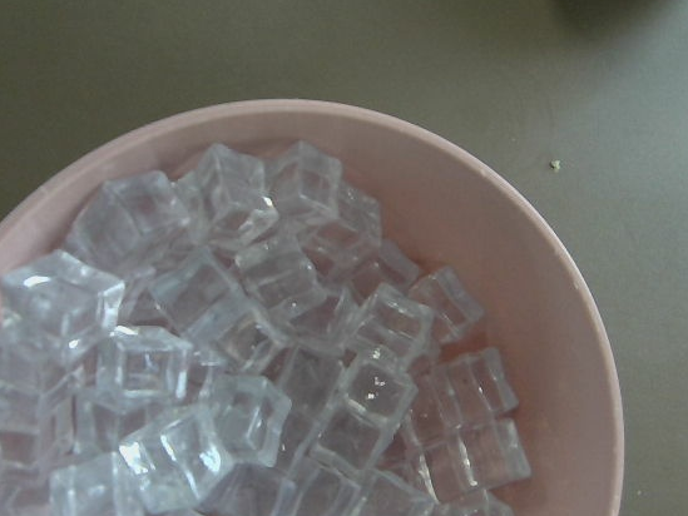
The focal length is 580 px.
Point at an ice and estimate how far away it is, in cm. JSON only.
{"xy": [441, 292], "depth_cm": 22.5}
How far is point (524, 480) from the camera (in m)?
0.213
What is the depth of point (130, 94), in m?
0.242
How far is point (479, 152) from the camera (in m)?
0.283
